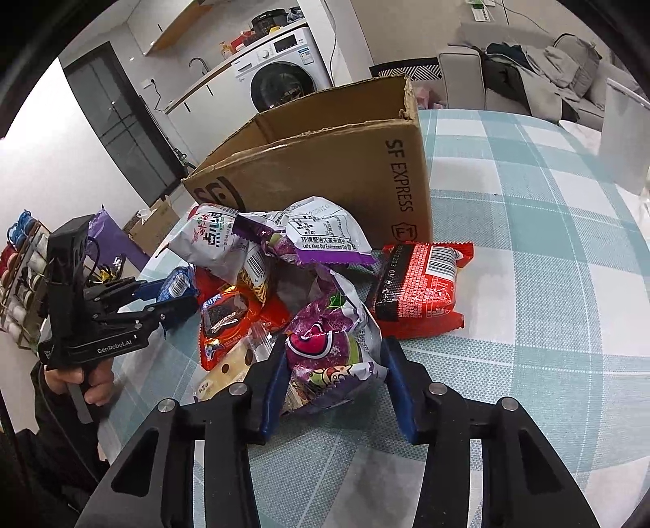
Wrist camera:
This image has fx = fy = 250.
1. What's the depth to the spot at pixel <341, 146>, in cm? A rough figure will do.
12
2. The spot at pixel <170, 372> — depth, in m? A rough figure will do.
0.19
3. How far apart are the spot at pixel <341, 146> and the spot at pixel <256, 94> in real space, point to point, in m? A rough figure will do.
1.78
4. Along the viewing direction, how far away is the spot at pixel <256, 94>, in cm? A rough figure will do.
130
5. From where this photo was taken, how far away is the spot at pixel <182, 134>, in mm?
1907
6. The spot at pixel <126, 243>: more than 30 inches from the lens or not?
yes
